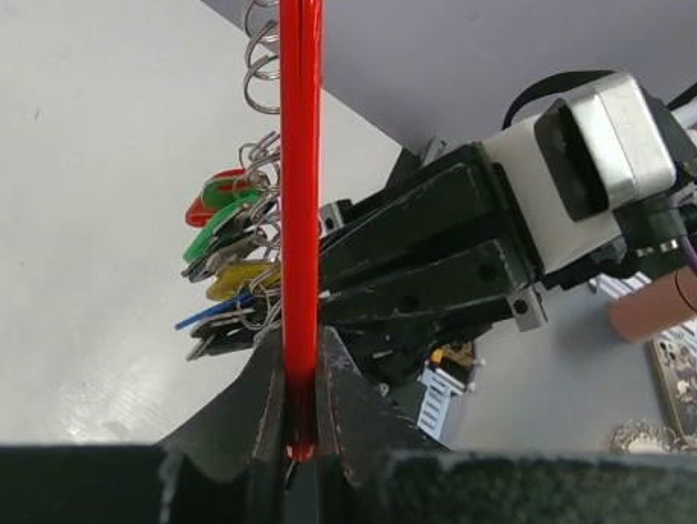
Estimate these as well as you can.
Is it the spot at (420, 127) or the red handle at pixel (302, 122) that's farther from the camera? The spot at (420, 127)
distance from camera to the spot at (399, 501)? 3.6 cm
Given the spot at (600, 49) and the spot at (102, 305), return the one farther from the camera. The spot at (600, 49)
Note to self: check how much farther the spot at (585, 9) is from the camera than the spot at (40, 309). 18.8 cm
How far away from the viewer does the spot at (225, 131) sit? 65.5 cm
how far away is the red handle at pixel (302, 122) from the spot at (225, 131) 58.7 cm
